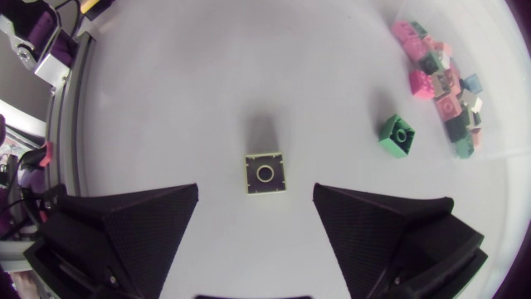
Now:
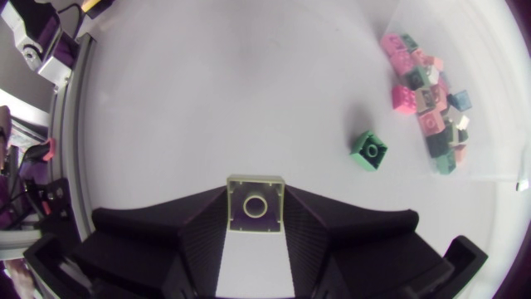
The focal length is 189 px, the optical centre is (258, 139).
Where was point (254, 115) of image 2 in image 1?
[276, 103]
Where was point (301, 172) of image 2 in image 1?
[332, 163]
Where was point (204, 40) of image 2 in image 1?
[213, 30]
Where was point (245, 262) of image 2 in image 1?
[275, 269]
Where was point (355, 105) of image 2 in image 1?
[376, 92]
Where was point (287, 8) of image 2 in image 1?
out of view
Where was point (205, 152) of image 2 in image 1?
[223, 147]
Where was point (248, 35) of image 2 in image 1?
[260, 24]
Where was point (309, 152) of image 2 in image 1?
[339, 141]
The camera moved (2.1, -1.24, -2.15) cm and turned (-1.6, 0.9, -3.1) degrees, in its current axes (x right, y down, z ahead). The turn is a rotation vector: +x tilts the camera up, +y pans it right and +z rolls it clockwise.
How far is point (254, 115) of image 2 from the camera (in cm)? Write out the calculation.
Same point in image 1: (276, 103)
Lens distortion: small
With the camera's turn undone = (276, 103) rotated by (1.6, -0.9, 3.1) degrees = (275, 99)
Parallax in x = 275 - 254 = 21 px
Pixels from centre = 275 - 258 = 17 px
Depth = (focal length * move right - pixels from centre * move ahead) / parallax = (189 * 2.1 - 17 * (-2.15)) / 21 = (396.9 - (-36.55)) / 21 = 433.45 / 21 = 20.6 cm
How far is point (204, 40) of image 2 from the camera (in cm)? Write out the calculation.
Same point in image 1: (213, 30)
Lens distortion: too large to triangulate
Estimated depth: about 22.5 cm
